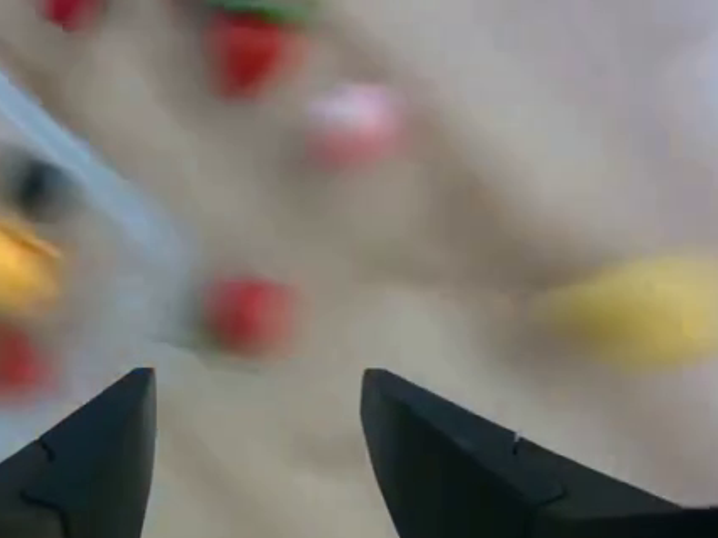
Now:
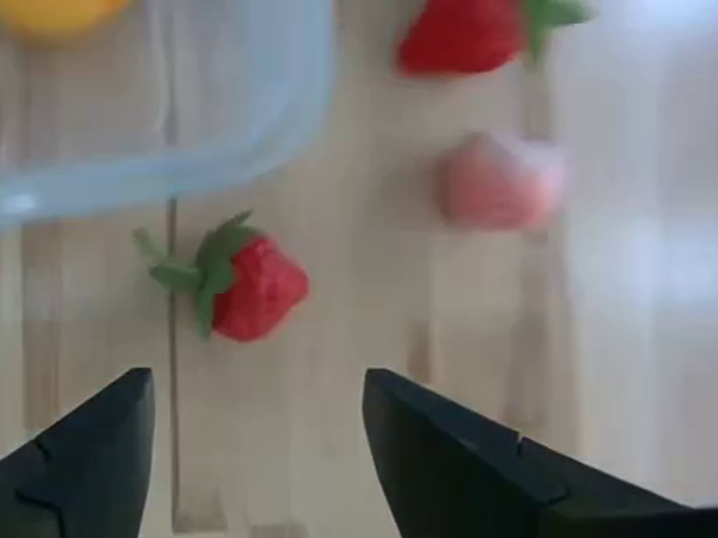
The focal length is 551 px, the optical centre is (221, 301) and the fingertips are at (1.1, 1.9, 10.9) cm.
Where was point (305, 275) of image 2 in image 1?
[279, 285]
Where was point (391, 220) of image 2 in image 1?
[303, 191]
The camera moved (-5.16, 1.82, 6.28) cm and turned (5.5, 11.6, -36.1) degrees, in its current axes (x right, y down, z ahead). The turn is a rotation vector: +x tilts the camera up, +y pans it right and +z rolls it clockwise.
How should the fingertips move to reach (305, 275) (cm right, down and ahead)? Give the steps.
In image 1: (279, 285)
Lens distortion: small
With the camera's turn undone = (279, 285) rotated by (-5.5, -11.6, 36.1) degrees = (156, 338)
Disparity in x = 156 - 305 = -149 px
Pixels from centre = 156 - 221 = -65 px
Depth = (focal length × move right - pixels from centre × move ahead) / disparity = (551 × (-5.16) - (-65) × 6.28) / (-149) = (-2843.16 - (-408.2)) / (-149) = -2434.96 / (-149) = 16.3 cm
Right of the camera = (x - centre x) × depth / focal length = (305 - 221) × 16.3 / 551 = 2.5 cm
Down from the camera = (y - centre y) × depth / focal length = (275 - 301) × 16.3 / 551 = -0.8 cm
Offset = (right, down, depth) - fingertips = (2.5, -0.8, 16.3) - (1.1, 1.9, 10.9) = (1.4, -2.7, 5.4) cm
Between the fingers? no
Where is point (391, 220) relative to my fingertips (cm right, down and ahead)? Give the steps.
In image 1: (303, 191)
Lens distortion: small
With the camera's turn undone = (303, 191) rotated by (-5.5, -11.6, 36.1) degrees = (229, 277)
Disparity in x = 229 - 391 = -162 px
Pixels from centre = 229 - 221 = 8 px
Depth = (focal length × move right - pixels from centre × move ahead) / disparity = (551 × (-5.16) - 8 × 6.28) / (-162) = (-2843.16 - 50.24) / (-162) = -2893.4 / (-162) = 17.9 cm
Right of the camera = (x - centre x) × depth / focal length = (391 - 221) × 17.9 / 551 = 5.5 cm
Down from the camera = (y - centre y) × depth / focal length = (220 - 301) × 17.9 / 551 = -2.6 cm
Offset = (right, down, depth) - fingertips = (5.5, -2.6, 17.9) - (1.1, 1.9, 10.9) = (4.4, -4.5, 7.0) cm
Between the fingers? no
